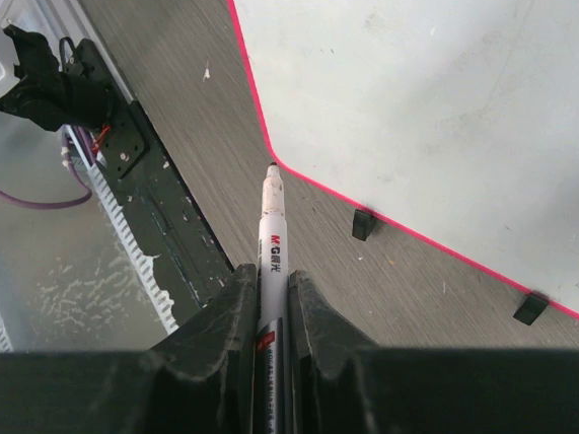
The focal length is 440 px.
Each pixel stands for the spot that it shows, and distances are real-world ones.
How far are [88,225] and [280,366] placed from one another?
567 mm

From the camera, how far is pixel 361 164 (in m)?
0.336

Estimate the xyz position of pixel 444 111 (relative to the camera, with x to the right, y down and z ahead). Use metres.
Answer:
(0.087, -0.059, 0.248)

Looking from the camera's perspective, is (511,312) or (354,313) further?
(354,313)

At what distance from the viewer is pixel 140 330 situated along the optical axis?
55.2cm

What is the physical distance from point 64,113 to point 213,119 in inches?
6.92

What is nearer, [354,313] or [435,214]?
[435,214]

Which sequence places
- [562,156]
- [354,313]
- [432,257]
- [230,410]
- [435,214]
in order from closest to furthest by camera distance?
[230,410], [562,156], [435,214], [432,257], [354,313]

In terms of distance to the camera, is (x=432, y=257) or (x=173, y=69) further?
(x=173, y=69)

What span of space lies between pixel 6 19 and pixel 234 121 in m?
0.502

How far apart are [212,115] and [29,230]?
399 millimetres

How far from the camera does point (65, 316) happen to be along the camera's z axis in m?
0.635

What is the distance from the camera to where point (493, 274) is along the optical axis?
32.8 centimetres

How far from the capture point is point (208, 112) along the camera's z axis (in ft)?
1.623

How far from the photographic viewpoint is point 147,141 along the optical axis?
0.541 m

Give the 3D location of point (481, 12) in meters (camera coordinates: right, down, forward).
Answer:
(0.084, -0.089, 0.193)

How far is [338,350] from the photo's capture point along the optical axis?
0.080 meters

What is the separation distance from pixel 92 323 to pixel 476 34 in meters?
0.586

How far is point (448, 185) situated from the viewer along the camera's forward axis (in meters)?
0.290

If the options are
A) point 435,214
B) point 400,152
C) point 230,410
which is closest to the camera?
point 230,410

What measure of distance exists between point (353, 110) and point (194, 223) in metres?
0.272

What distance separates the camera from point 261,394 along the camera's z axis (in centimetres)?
10.3

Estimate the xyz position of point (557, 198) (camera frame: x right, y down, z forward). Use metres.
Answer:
(0.147, -0.010, 0.242)
